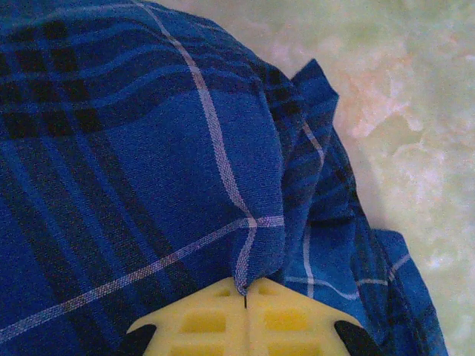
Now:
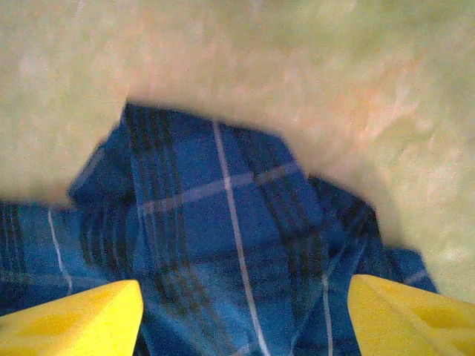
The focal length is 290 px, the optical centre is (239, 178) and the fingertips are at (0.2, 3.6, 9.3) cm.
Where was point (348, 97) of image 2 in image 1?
[343, 86]
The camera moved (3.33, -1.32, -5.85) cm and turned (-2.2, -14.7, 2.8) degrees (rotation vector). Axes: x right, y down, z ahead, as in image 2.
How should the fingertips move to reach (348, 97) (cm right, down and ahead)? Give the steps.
Same point in image 1: (343, 86)
Lens distortion: small
With the camera's turn undone = (343, 86) rotated by (2.2, 14.7, -2.8) degrees = (434, 52)
Shift in x = 434 - 348 = 86 px
Pixels from centre = 434 - 239 = 195 px
Depth = (focal length · move right - pixels from centre · move ahead) / shift = (290 · 3.33 - 195 · (-5.85)) / 86 = (965.7 - (-1140.75)) / 86 = 2106.45 / 86 = 24.5 cm
Right of the camera = (x - centre x) · depth / focal length = (348 - 239) · 24.5 / 290 = 9.2 cm
Down from the camera = (y - centre y) · depth / focal length = (97 - 178) · 24.5 / 290 = -6.8 cm
From the fingertips = (right, down, depth) - fingertips = (9.2, -6.8, 24.5) - (0.2, 3.6, 9.3) = (9.0, -10.4, 15.2) cm
Would the fingertips close on that exact spot? no
